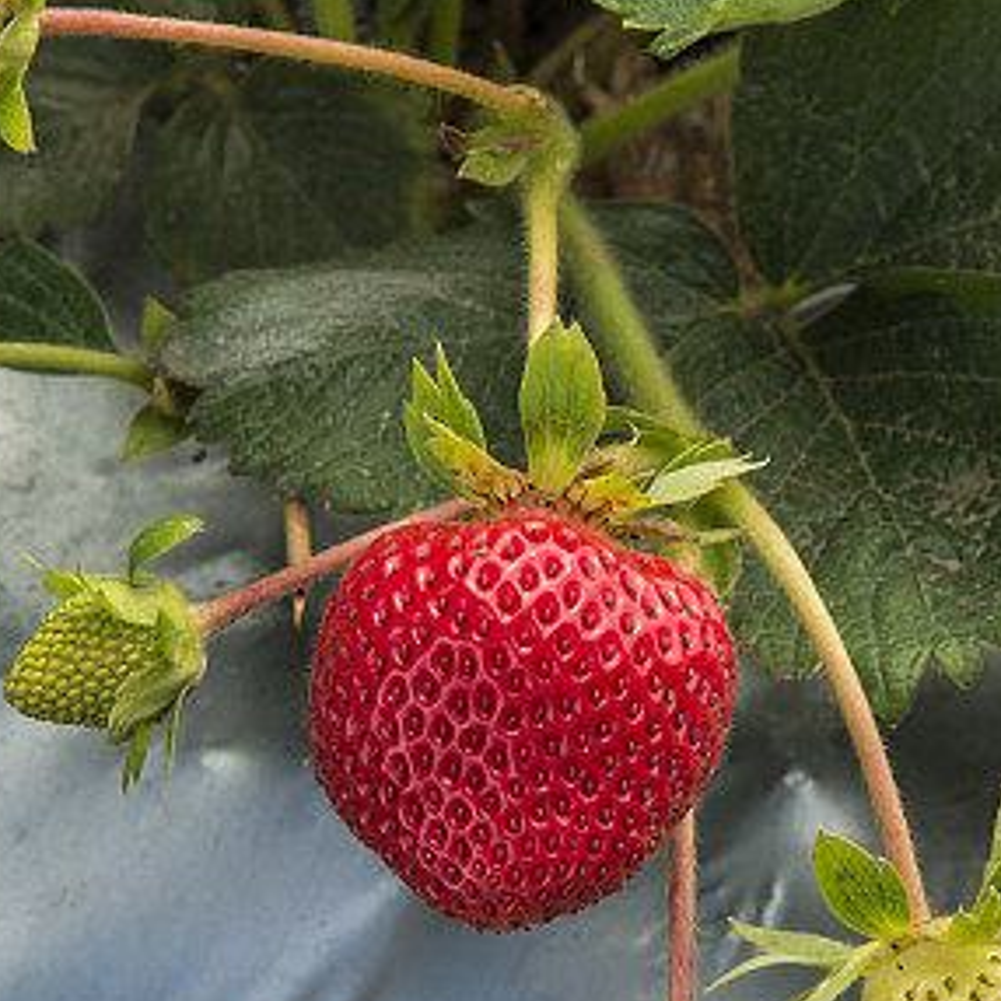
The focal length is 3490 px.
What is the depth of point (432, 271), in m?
0.320
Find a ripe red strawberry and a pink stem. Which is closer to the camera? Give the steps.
Ripe red strawberry: pixel (516, 708), depth ~ 26.5 cm
Pink stem: pixel (295, 50), depth ~ 29.4 cm
Compare the depths: 26.5 < 29.4
Closer to the camera: ripe red strawberry
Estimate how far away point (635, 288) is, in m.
0.326
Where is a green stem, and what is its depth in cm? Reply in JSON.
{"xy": [750, 523], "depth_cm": 29.1}
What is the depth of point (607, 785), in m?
0.270
